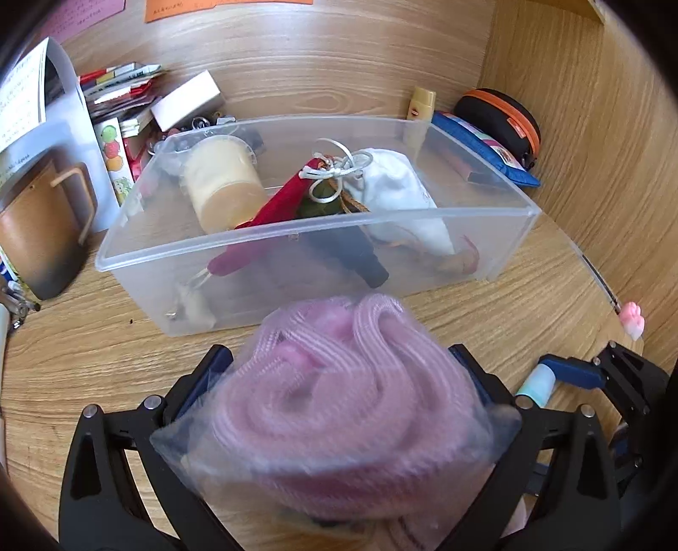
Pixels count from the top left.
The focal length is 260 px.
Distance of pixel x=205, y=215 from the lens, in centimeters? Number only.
15.8
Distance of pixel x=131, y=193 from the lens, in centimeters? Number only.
10.9
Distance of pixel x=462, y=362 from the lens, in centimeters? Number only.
8.8
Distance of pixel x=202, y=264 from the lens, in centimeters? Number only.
9.7
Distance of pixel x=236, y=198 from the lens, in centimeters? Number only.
16.1
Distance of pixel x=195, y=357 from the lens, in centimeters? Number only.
13.0
